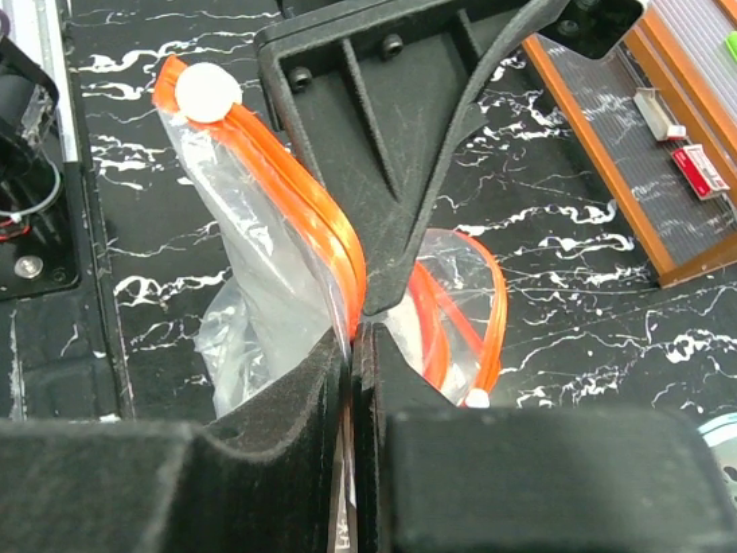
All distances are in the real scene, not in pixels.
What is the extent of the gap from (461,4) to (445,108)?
1.19 inches

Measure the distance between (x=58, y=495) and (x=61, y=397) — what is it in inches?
17.46

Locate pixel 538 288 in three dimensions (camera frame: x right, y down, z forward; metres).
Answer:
(0.174, 0.012, 0.535)

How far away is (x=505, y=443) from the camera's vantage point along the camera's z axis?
0.033 metres

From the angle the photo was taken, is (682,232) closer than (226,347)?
No

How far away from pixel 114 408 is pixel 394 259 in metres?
0.344

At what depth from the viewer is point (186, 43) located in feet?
1.877

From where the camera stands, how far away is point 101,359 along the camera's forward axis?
1.397 feet

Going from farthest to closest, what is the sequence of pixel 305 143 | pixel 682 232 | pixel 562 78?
pixel 562 78
pixel 682 232
pixel 305 143

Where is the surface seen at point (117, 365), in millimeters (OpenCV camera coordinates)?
(-200, 71, 427)

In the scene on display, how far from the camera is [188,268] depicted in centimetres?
47.0

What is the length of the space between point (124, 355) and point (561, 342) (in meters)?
0.396

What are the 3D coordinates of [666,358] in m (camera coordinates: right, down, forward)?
(0.306, 0.084, 0.532)

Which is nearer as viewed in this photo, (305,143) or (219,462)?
(219,462)

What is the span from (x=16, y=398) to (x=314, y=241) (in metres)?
0.376

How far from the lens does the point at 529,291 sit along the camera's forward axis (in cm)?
53.1

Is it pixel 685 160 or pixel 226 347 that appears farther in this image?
pixel 685 160

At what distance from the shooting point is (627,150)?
643 mm

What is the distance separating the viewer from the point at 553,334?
517 mm

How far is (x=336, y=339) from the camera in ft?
0.419

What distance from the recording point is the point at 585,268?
1.827 feet

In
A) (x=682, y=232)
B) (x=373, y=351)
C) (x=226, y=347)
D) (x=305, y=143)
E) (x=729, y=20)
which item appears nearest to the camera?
(x=373, y=351)

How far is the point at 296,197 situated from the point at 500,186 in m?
0.477
